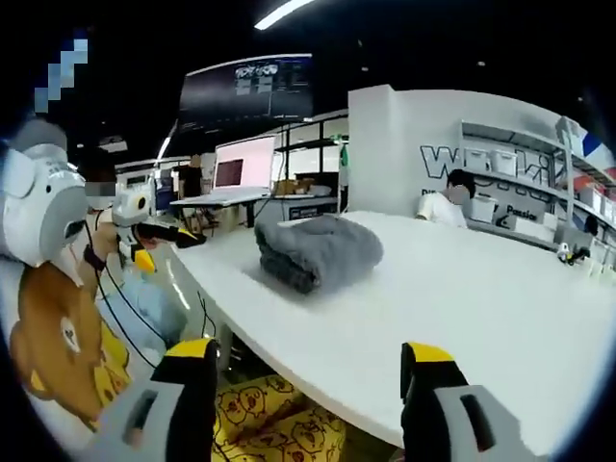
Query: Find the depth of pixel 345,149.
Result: Approx. 9.1 ft
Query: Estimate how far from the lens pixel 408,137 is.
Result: Approx. 8.9 ft
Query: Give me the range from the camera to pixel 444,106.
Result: Approx. 7.1 ft
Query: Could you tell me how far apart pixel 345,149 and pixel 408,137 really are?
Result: Approx. 3.8 ft
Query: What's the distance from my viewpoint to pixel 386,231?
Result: Approx. 2.0 ft
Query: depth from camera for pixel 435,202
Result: Approx. 4.2 ft
